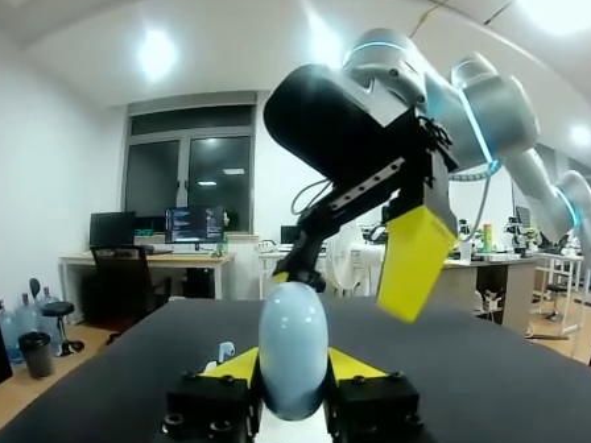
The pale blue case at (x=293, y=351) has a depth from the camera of 10.1 centimetres.
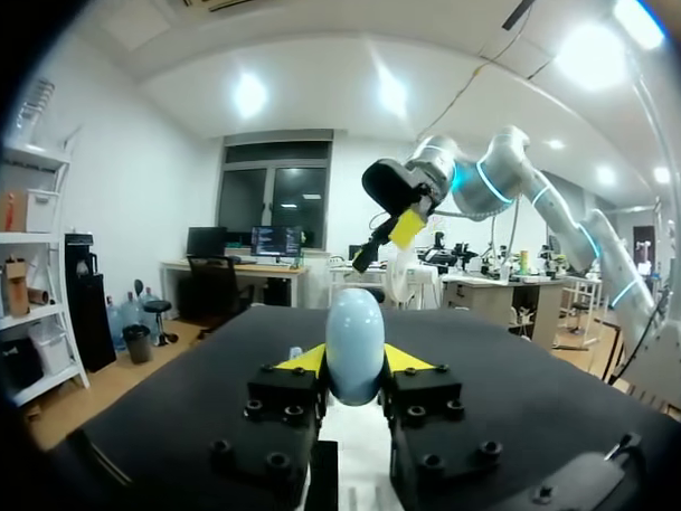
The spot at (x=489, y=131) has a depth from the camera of 217.7 centimetres.
